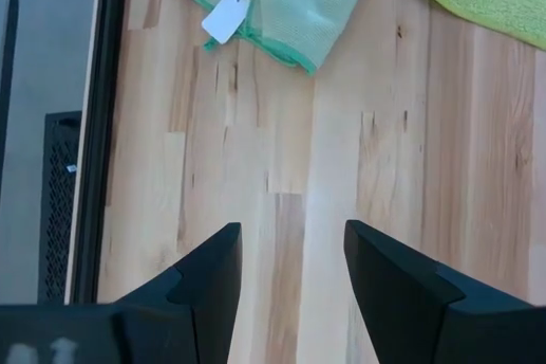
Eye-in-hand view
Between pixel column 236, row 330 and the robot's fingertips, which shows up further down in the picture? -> pixel column 236, row 330
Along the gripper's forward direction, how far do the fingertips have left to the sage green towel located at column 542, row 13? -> 202 millimeters
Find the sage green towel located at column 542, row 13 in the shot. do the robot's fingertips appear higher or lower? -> lower
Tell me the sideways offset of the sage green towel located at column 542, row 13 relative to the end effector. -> right: 213 millimeters
